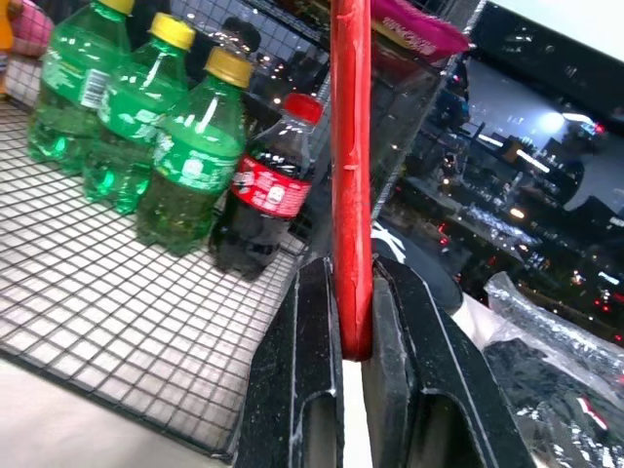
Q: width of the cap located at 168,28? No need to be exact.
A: 2cm
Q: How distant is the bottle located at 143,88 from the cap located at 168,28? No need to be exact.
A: 5cm
